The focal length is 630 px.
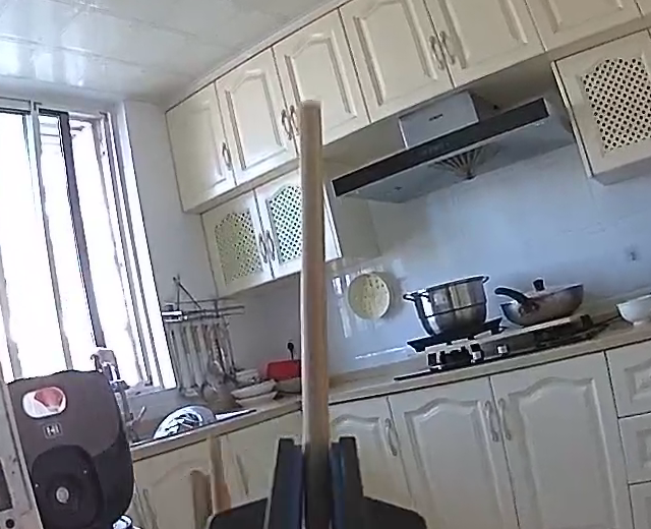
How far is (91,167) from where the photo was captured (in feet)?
9.353

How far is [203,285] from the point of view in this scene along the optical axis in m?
3.030

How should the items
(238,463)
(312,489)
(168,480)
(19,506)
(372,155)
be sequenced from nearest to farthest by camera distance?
(312,489)
(19,506)
(168,480)
(238,463)
(372,155)

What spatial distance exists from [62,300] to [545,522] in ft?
6.944

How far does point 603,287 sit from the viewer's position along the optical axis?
2210 millimetres

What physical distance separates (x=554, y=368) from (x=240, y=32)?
1.854 meters

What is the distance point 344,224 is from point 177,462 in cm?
127.8

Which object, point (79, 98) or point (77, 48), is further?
point (79, 98)

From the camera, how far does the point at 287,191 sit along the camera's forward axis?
9.195 ft

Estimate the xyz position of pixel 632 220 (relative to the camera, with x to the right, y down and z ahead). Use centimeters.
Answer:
(113.3, -17.4, 213.5)

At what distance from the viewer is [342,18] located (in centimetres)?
246.6

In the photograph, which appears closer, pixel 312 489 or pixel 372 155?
pixel 312 489

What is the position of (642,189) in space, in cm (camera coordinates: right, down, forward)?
(116.4, -28.6, 210.2)

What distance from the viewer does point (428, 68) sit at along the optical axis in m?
2.260

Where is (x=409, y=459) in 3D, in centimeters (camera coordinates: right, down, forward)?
(30.7, 70.4, 219.8)

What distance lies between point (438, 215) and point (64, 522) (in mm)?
2064

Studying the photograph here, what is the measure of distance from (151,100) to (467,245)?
1.701m

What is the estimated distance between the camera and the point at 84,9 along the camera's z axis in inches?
82.39

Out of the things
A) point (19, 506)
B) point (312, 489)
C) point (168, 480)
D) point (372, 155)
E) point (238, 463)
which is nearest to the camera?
point (312, 489)

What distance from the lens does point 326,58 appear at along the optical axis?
252.6 centimetres

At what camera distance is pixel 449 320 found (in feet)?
7.658

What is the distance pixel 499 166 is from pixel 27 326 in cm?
202.8
